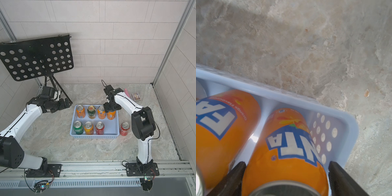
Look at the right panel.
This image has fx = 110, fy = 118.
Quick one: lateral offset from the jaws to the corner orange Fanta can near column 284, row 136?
0.3 cm left
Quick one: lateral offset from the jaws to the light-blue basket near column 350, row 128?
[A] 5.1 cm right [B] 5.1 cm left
[A]
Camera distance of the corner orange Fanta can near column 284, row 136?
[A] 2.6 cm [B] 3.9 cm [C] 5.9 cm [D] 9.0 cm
[D]
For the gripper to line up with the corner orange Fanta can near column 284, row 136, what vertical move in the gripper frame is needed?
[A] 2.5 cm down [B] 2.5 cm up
[B]
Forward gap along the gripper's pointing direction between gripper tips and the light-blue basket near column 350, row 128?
0.9 cm
